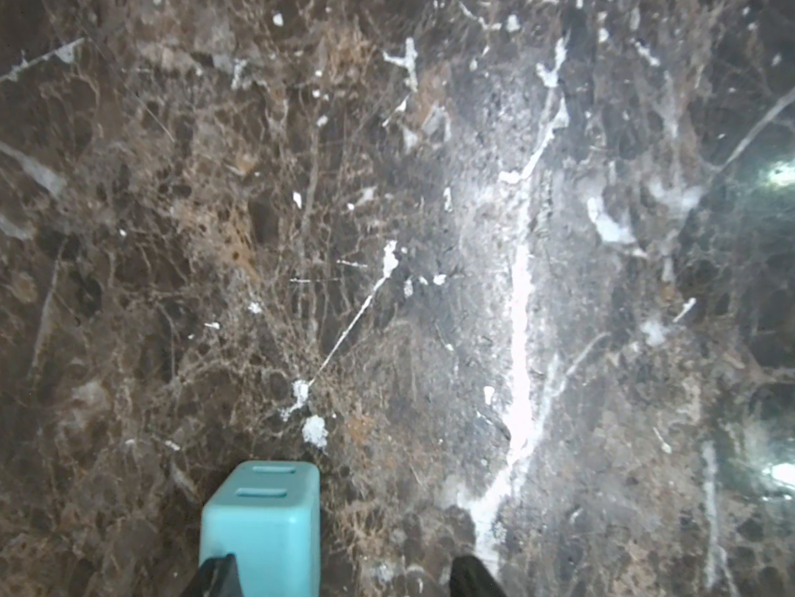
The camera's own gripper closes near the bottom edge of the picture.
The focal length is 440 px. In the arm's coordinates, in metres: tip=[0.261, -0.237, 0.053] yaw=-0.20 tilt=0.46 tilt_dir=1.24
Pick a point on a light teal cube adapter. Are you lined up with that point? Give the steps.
Light teal cube adapter: pixel (262, 514)
Going straight down, the gripper lands at: (333, 490)
Error right in the image ≈ -0.018 m
Error up in the image ≈ 0.012 m (as if seen from straight overhead; perspective puts the point's pixel below the landing spot)
Image right, in the arm's axes = (cos(yaw), sin(yaw)) = (cos(-0.20), sin(-0.20)) = (0.980, -0.199)
Image up, in the arm's axes = (-sin(yaw), cos(yaw)) = (0.199, 0.980)
Move = error right * image right + error up * image up = -0.018 * (0.980, -0.199) + 0.012 * (0.199, 0.980) = (-0.015, 0.015) m
New position = tip + move = (0.261, -0.237) + (-0.015, 0.015) = (0.246, -0.222) m
Distance to move = sqrt((-0.015)^2 + 0.015^2) = 0.021 m
Lined up (within 0.02 m)? 0.021 >= 0.02, so no
